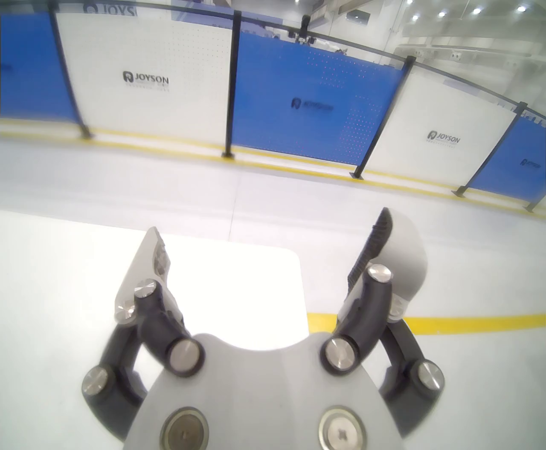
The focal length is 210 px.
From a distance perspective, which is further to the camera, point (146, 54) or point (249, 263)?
point (146, 54)

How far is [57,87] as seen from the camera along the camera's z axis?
63.64 inches

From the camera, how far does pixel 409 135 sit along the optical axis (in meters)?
2.038

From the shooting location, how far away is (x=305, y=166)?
2.143 meters

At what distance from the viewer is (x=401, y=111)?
1.883m

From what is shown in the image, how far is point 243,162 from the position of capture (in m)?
2.005

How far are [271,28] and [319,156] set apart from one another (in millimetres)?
1160

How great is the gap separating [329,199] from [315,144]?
2.119 ft

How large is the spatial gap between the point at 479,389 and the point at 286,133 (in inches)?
87.05

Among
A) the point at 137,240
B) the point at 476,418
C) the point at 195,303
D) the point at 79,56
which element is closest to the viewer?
the point at 195,303

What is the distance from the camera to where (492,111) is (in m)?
1.848

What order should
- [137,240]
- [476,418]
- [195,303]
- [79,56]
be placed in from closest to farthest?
[195,303] → [137,240] → [476,418] → [79,56]

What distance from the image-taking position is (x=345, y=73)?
169.1cm

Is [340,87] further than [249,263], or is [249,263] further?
[340,87]

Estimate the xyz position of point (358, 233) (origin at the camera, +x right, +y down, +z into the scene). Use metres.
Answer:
(0.646, 0.134, 1.552)

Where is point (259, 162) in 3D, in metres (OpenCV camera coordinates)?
(-0.136, -0.531, 2.051)

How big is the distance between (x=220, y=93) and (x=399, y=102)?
64.17 inches

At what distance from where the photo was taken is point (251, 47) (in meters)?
1.558

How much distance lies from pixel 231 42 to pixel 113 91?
1.132 m

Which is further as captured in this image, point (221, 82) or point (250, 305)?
point (221, 82)

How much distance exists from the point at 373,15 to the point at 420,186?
173.7cm

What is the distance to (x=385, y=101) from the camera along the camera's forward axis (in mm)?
1828

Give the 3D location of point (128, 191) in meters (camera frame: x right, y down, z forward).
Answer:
(-1.068, -0.177, 1.468)
